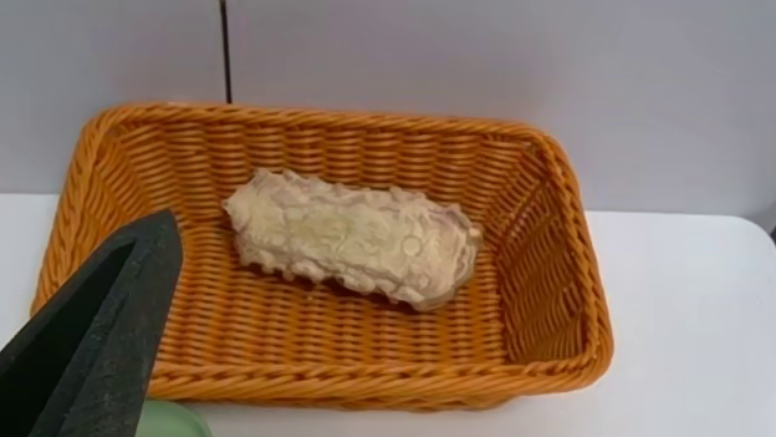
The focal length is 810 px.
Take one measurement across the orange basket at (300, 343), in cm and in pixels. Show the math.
Real size ≈ 29.7 cm
Edge pixels: (48, 244), (598, 273)
Apparent size = sqrt((598 - 48)^2 + (273 - 244)^2) = 551 px
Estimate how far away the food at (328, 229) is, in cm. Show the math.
Real size ≈ 15.8 cm
Edge pixels: (224, 204), (474, 264)
Apparent size = sqrt((474 - 224)^2 + (264 - 204)^2) = 257 px
Depth = focal length * real size / apparent size = 810 * 15.8 / 257 = 49.8 cm
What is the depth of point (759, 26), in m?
0.487
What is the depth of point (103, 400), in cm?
9.0
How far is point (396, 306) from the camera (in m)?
0.519
